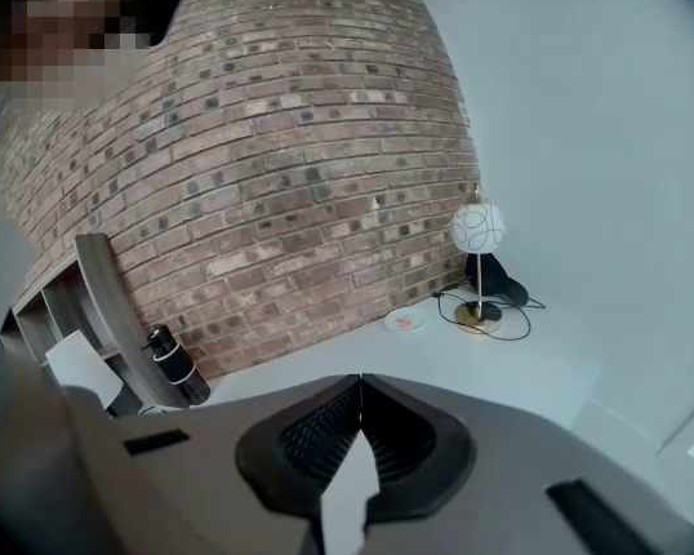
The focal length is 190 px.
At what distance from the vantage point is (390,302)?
2.326 feet

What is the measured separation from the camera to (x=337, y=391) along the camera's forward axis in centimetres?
8.6

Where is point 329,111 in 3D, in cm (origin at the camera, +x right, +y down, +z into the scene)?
(-6.0, -50.1, 49.1)

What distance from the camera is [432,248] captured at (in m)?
0.711

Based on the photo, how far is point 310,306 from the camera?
623mm

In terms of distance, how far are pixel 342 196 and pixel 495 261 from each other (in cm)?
64.2

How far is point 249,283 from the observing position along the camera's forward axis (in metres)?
0.550

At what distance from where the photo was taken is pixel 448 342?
1.636ft

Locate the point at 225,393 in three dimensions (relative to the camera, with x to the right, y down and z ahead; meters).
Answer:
(-0.382, 0.354, 0.504)

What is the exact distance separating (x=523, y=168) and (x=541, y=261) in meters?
0.359

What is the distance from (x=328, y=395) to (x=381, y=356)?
1.599ft

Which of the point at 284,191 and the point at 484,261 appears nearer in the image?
the point at 284,191

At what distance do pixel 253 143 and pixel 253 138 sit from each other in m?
0.016

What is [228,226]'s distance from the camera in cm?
49.7

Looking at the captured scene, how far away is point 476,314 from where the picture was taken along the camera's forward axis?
0.524m

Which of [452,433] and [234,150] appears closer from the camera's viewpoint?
[452,433]

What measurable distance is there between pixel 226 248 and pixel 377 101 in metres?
0.664

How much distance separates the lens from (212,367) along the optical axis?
0.568 metres

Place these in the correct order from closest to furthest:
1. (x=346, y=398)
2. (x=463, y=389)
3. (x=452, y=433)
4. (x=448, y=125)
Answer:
(x=452, y=433) < (x=346, y=398) < (x=463, y=389) < (x=448, y=125)

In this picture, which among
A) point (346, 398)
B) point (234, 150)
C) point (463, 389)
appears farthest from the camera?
point (234, 150)

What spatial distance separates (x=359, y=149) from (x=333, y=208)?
0.208 meters

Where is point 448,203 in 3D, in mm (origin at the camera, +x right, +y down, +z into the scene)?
(395, -295, 686)

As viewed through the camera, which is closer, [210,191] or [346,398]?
[346,398]
